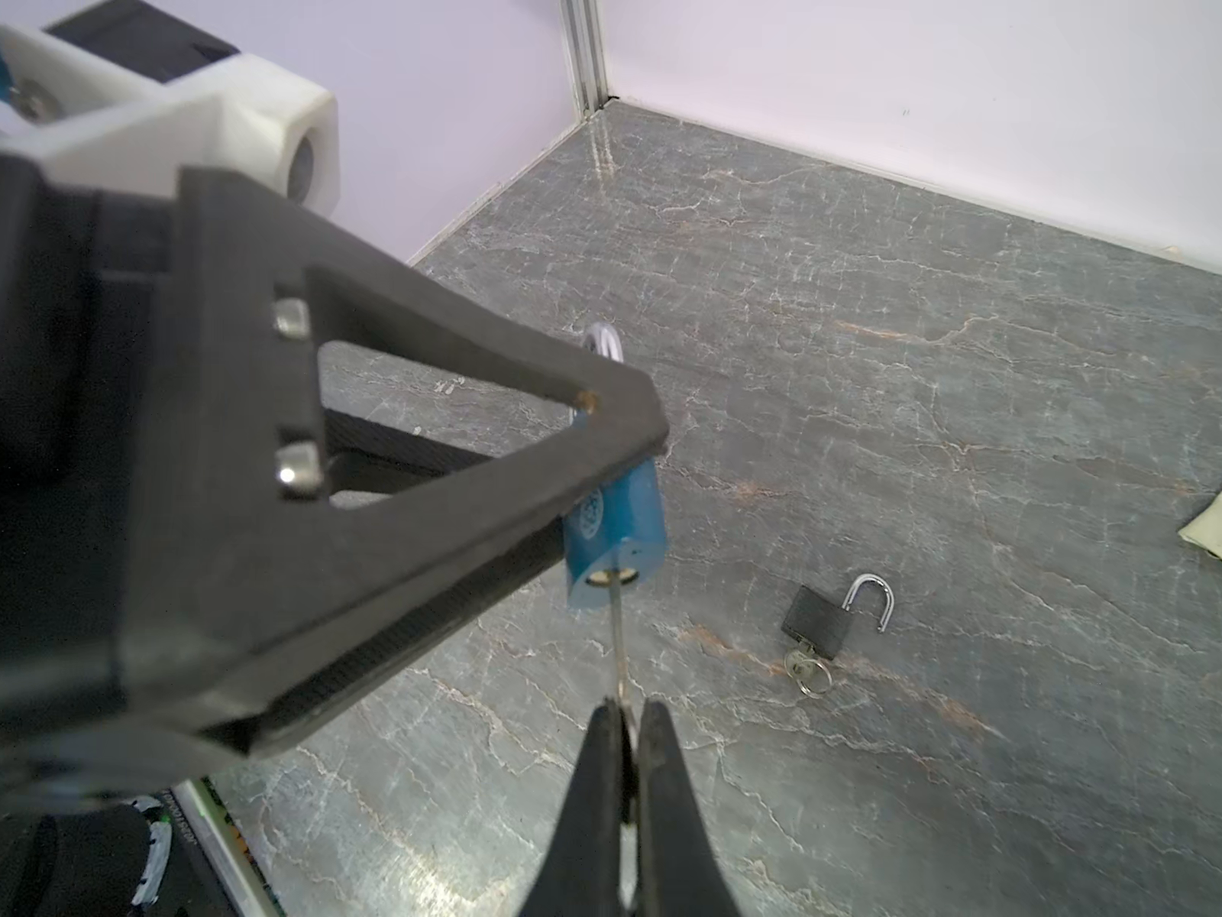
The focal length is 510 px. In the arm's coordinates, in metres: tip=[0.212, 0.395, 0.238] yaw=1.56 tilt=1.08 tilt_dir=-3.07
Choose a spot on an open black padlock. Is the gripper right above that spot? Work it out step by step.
Open black padlock: at (819, 620)
Going straight down, the gripper lands at: (683, 790)
Gap right in the image ≈ 0.086 m
Gap up in the image ≈ 0.078 m
Image right, in the arm's axes = (cos(yaw), sin(yaw)) = (cos(1.56), sin(1.56)) = (0.011, 1.000)
Image up, in the arm's axes = (-sin(yaw), cos(yaw)) = (-1.000, 0.011)
Move = gap right * image right + gap up * image up = 0.086 * (0.011, 1.000) + 0.078 * (-1.000, 0.011) = (-0.077, 0.087) m
New position = tip + move = (0.212, 0.395) + (-0.077, 0.087) = (0.135, 0.482) m
Length of the move = sqrt((-0.077)^2 + 0.087^2) = 0.116 m
Lined up (within 0.02 m)? 0.116 >= 0.02, so no
